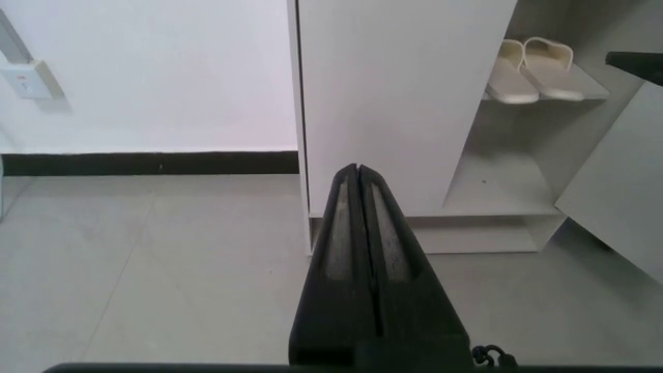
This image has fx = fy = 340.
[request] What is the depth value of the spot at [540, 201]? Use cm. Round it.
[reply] about 56 cm
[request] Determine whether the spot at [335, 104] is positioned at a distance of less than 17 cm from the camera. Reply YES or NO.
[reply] NO
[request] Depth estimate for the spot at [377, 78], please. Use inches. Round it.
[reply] about 15 in
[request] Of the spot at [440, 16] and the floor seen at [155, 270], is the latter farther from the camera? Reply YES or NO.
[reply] YES
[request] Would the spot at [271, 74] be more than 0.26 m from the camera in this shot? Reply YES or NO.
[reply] YES
